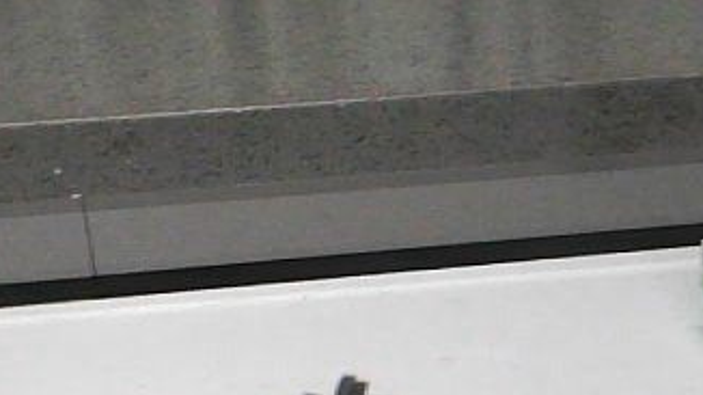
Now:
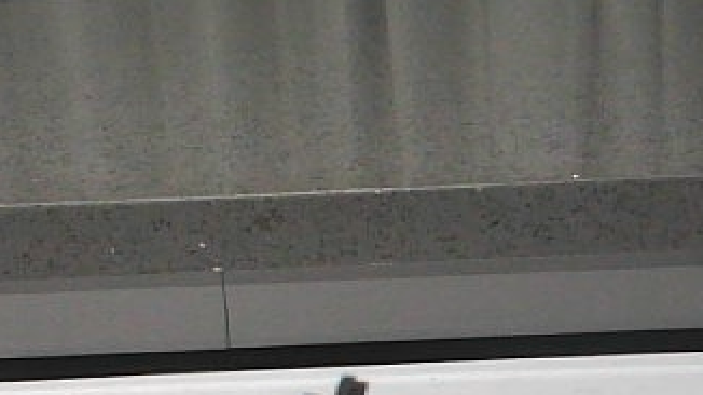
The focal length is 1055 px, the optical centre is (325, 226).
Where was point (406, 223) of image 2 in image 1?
[270, 142]
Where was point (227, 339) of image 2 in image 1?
[88, 268]
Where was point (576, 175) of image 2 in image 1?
[439, 88]
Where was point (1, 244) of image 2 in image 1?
out of view
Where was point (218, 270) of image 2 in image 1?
[76, 197]
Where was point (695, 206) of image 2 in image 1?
[555, 115]
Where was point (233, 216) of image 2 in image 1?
[89, 140]
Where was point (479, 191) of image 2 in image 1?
[343, 106]
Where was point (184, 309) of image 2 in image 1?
[43, 239]
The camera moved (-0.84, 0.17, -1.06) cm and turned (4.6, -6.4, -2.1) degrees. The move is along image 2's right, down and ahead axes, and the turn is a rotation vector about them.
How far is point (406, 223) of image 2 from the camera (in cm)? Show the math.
In image 1: (270, 142)
Lens distortion: small
Without the rotation = (270, 142) rotated by (-4.6, 6.4, 2.1) degrees = (390, 227)
Parallax in x = 390 - 406 = -16 px
Pixels from centre = 390 - 325 = 65 px
Depth = (focal length * move right - pixels from centre * move ahead) / parallax = (1055 * (-0.84) - 65 * (-1.06)) / (-16) = (-886.2 - (-68.9)) / (-16) = -817.3 / (-16) = 51.1 cm
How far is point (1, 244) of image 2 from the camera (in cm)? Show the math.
In image 1: out of view, so can't triangulate
Depth ≈ 52.3 cm
